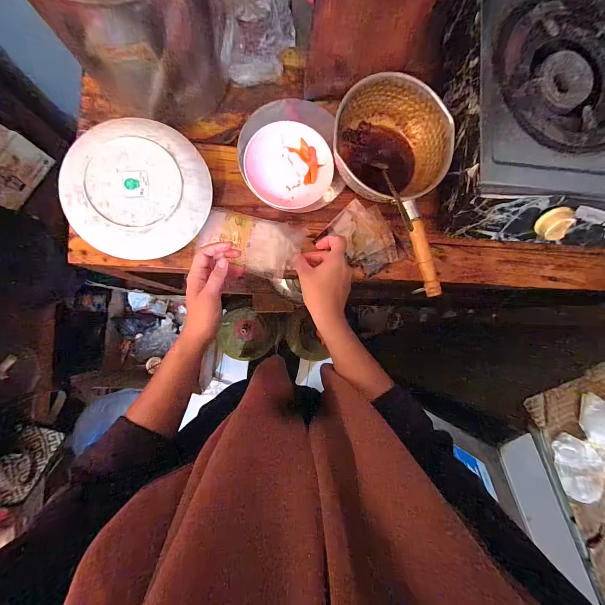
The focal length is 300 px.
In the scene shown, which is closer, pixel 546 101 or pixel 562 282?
pixel 546 101

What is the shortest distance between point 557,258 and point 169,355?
2.237 ft

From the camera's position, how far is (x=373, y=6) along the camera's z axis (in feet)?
1.218

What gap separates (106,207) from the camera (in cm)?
39.5

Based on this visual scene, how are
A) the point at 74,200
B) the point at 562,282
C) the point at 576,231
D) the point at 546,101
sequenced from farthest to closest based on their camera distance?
the point at 562,282 > the point at 576,231 > the point at 546,101 > the point at 74,200

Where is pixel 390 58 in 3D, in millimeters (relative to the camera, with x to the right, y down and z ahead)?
(128, -357, 433)

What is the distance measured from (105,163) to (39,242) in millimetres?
673

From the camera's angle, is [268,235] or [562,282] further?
[562,282]

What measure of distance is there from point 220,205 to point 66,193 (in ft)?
0.650

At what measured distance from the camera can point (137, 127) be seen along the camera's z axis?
40.7 cm

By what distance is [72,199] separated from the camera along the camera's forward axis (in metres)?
0.389

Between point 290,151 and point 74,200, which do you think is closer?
point 74,200

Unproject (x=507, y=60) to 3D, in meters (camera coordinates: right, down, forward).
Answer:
(0.289, -0.340, 0.416)

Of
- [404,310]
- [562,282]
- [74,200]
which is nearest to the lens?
[74,200]

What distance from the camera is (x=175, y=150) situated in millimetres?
414

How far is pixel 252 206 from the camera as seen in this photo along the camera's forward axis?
0.480 meters

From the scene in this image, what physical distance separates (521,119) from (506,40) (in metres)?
0.111

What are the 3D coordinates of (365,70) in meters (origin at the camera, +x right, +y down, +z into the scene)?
(0.096, -0.352, 0.449)

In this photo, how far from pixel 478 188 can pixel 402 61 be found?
0.721ft

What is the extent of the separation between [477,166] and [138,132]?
0.474 metres

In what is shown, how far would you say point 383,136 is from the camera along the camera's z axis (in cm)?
51.8

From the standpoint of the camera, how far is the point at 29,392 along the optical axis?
83.6cm

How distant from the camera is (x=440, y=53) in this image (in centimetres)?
51.2
